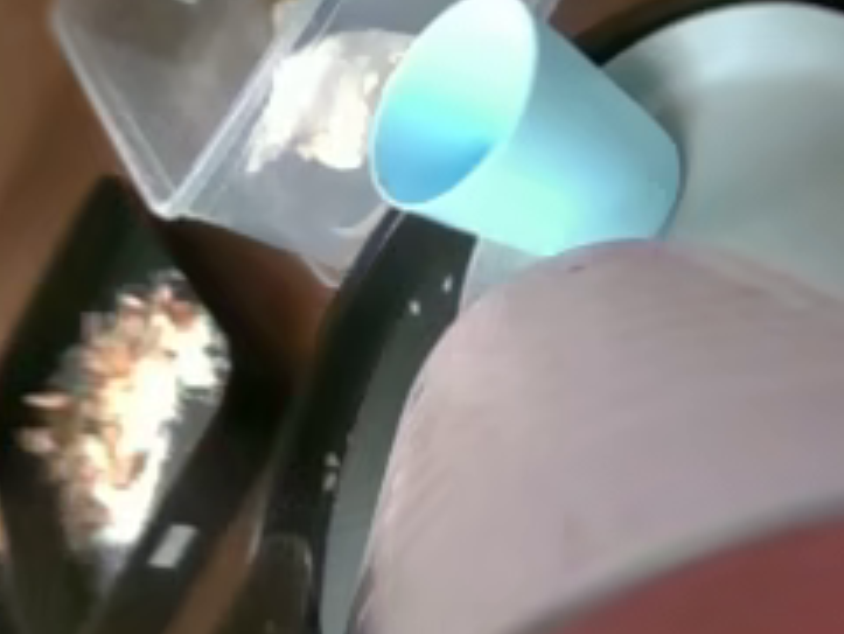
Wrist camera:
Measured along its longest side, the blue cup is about 0.103 meters.
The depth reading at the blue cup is 0.337 meters.
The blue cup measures 0.065 meters across.
